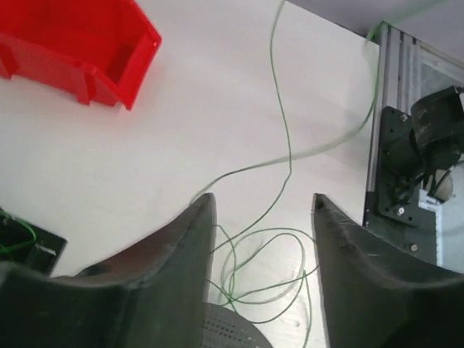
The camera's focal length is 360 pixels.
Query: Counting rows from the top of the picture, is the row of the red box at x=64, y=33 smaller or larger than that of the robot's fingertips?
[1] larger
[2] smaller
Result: 2
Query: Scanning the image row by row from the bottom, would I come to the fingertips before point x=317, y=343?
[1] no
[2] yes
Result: 1
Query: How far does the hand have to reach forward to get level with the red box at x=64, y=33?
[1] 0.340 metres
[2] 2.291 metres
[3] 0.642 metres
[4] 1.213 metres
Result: 1
